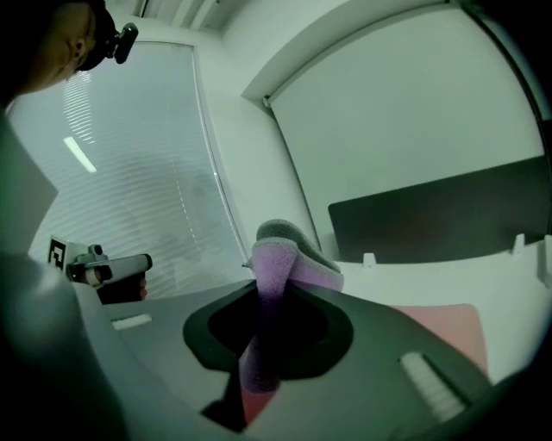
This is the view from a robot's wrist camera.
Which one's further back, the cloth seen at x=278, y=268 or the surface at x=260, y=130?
The surface at x=260, y=130
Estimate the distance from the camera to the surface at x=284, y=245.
8.9 cm
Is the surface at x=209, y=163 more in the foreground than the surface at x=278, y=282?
No
